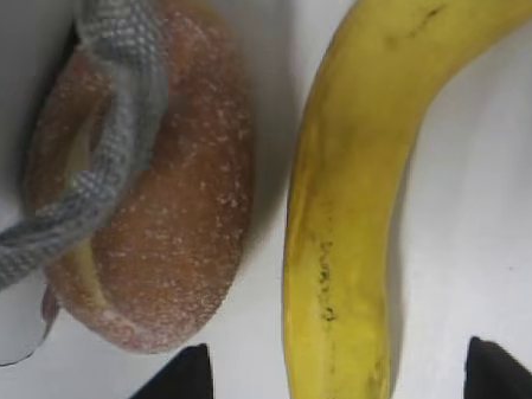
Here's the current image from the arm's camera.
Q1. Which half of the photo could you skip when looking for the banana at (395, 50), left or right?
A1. left

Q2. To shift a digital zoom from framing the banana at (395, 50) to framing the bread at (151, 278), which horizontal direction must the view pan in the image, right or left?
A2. left

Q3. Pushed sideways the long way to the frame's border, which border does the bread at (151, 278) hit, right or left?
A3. right

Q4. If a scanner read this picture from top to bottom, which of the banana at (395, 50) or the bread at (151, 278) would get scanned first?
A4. the banana

